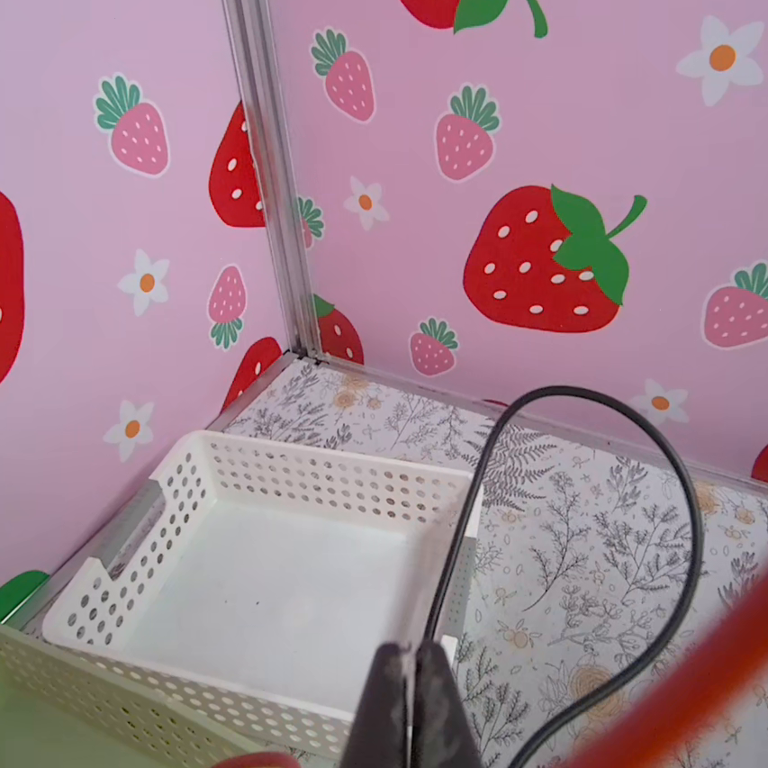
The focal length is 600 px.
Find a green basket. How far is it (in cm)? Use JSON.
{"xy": [38, 749], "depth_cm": 44.5}
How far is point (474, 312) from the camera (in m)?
0.728
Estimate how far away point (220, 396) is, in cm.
76.4
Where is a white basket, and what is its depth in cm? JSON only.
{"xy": [284, 565], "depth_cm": 56.1}
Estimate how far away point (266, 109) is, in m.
0.700
